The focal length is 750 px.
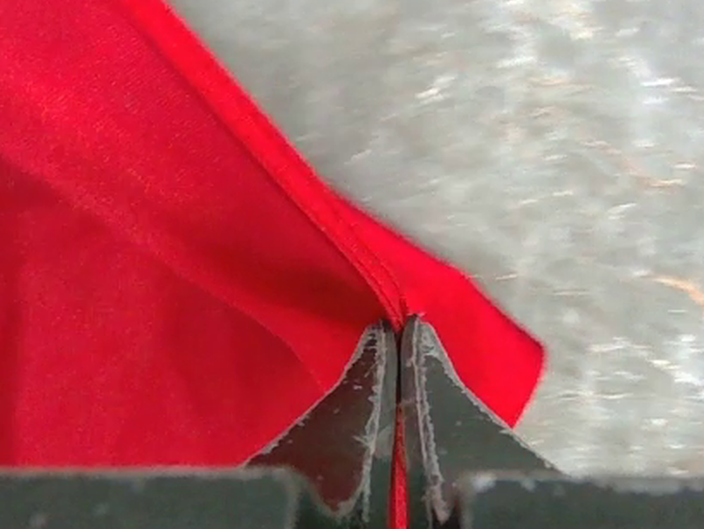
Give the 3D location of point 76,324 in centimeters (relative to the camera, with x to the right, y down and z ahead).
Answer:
(-6.3, 1.4, 17.7)

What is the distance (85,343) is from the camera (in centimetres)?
17.8

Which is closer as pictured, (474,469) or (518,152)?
(474,469)

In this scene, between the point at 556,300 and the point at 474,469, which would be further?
the point at 556,300

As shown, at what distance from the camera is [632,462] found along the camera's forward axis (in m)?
0.260

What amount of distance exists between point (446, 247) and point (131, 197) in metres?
0.090

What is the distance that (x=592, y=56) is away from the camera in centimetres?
23.5

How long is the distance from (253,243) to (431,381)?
8.7cm

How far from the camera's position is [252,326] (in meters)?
0.192

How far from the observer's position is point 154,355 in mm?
184

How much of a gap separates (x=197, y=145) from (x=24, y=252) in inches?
1.77

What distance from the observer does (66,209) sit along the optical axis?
174 mm

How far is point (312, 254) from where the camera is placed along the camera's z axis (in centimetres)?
18.8

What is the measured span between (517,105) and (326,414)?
15.3 centimetres

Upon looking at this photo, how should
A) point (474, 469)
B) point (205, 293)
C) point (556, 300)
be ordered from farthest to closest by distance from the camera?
point (556, 300) → point (205, 293) → point (474, 469)

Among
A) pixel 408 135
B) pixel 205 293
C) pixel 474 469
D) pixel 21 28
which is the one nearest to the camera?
pixel 474 469

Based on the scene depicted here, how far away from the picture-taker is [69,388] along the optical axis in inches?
6.99

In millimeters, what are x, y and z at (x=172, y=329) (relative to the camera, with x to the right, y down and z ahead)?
(-43, 16, 185)

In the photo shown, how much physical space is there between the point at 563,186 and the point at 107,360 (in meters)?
0.145

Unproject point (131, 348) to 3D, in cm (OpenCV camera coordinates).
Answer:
(-5.2, 2.0, 18.2)

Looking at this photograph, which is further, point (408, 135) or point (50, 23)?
point (408, 135)

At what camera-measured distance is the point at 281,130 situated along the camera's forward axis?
19.3cm
